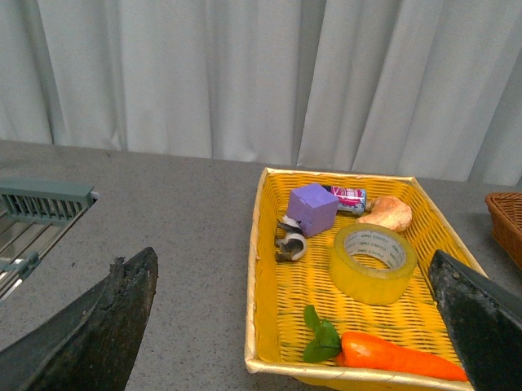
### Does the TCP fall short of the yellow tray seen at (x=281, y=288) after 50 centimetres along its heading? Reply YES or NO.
NO

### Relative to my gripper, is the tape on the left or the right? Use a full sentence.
Relative to my fingers, the tape is on my right.

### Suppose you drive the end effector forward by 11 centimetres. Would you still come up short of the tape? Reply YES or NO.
YES

